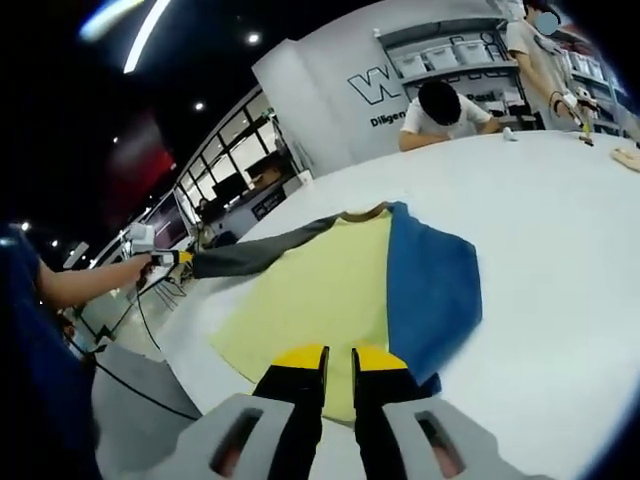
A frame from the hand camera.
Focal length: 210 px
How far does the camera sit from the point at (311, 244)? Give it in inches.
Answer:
19 inches
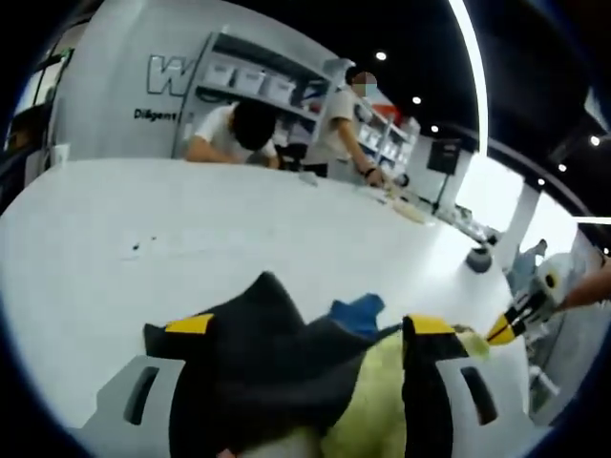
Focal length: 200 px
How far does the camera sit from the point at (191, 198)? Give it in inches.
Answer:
16 inches
